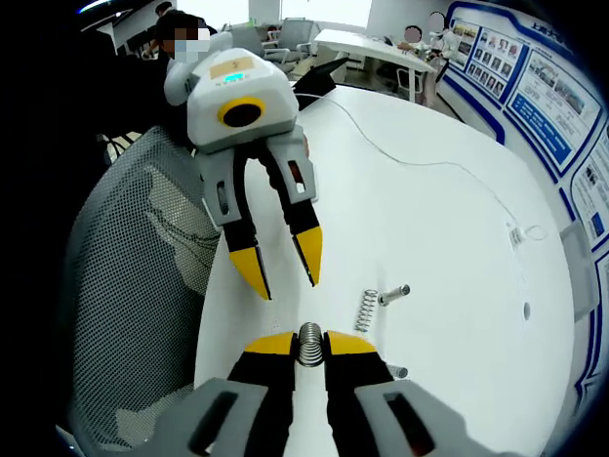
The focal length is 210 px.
In camera coordinates, the surface at <406, 154> has a depth of 382 mm.
In camera coordinates, the surface at <182, 262> has a depth of 230 mm.
In camera coordinates, the surface at <191, 83> has a depth of 90 mm.
In camera coordinates, the surface at <149, 336> has a depth of 163 mm.
